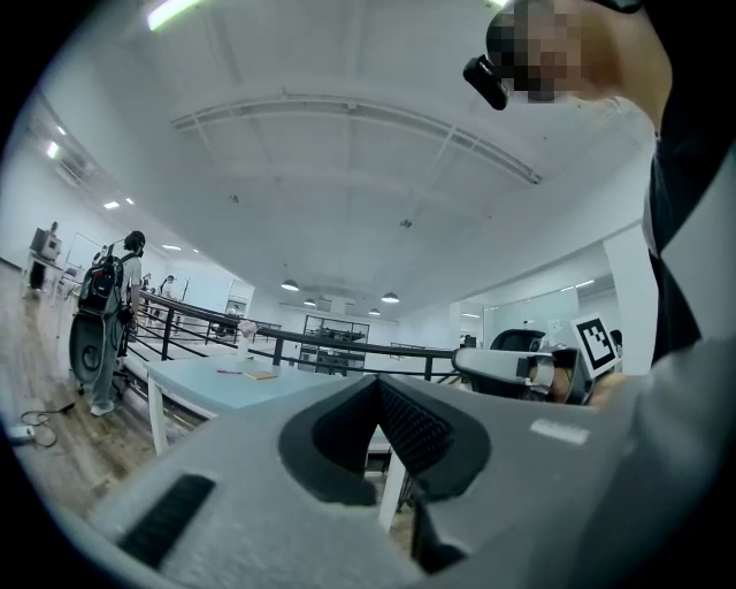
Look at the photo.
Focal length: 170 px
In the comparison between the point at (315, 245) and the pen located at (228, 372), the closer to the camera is the pen located at (228, 372).
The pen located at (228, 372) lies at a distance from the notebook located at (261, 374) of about 0.2 m.
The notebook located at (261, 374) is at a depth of 0.9 m.
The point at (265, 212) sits 3.5 m from the camera.
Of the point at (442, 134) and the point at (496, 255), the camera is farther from the point at (496, 255).
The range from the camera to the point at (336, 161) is 2.4 m.
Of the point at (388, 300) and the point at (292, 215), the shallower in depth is the point at (292, 215).
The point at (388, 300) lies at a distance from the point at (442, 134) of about 4.2 m.
